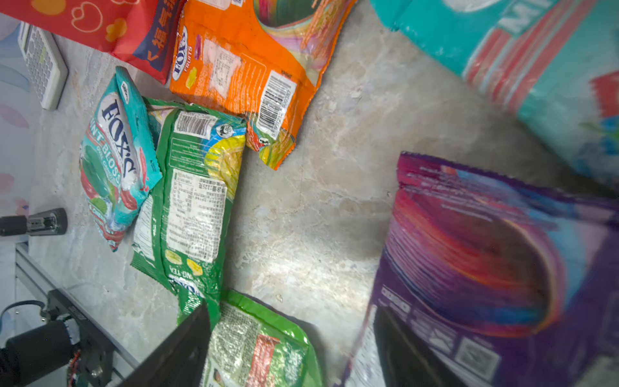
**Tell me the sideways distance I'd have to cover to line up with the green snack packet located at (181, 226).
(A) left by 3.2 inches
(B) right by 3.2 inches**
A

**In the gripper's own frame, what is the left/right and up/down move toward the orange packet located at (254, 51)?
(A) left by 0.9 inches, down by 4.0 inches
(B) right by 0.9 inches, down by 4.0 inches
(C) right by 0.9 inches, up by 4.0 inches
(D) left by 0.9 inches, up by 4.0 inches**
D

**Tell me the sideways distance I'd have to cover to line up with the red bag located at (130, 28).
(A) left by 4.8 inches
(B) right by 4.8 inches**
A

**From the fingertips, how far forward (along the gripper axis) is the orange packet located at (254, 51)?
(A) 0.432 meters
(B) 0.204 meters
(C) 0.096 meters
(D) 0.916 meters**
C

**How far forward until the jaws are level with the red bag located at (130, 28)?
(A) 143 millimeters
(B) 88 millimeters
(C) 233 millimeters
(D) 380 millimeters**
A

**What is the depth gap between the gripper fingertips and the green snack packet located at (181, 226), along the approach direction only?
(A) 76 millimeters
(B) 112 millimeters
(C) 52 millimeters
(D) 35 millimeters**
A

